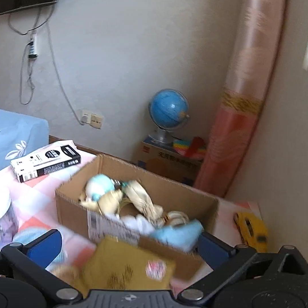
Planning a pinch grasp: is the pale blue ball seen at (99,186) narrower than the 2.5 cm finger gap? Return a boolean. false
Let me know the depth of the pale blue ball seen at (99,186). 34.6 cm
What's the camera's distance to the yellow toy car seen at (251,227)? 34.0 cm
